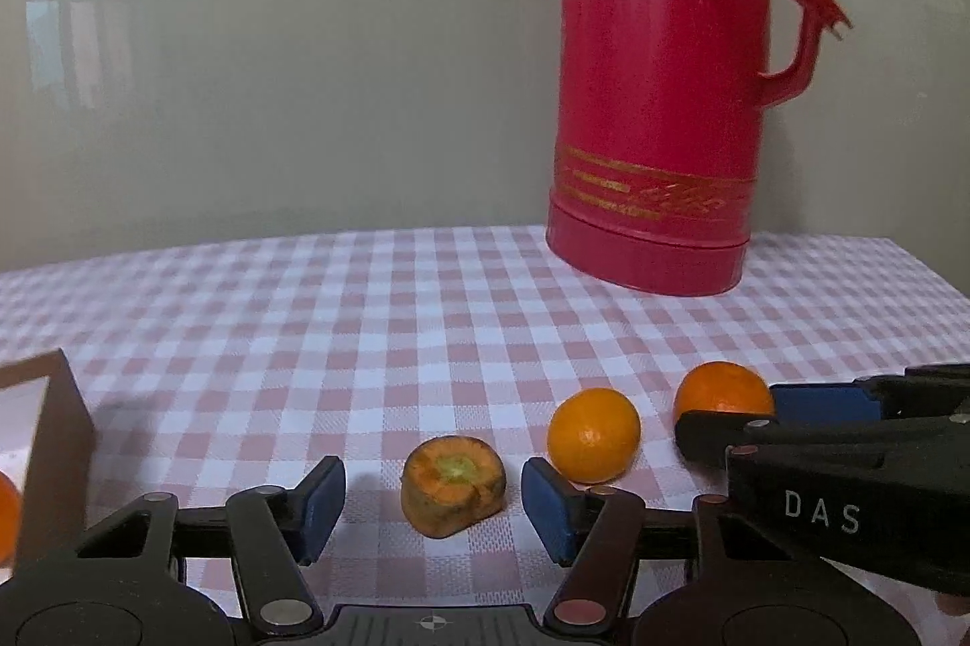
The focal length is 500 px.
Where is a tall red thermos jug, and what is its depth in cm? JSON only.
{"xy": [668, 84], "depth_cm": 23.0}
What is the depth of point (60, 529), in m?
0.13
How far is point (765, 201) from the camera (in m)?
0.40
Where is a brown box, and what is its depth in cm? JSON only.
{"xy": [57, 454], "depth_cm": 14.4}
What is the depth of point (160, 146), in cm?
36.7
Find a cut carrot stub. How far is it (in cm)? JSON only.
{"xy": [453, 485], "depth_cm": 14.9}
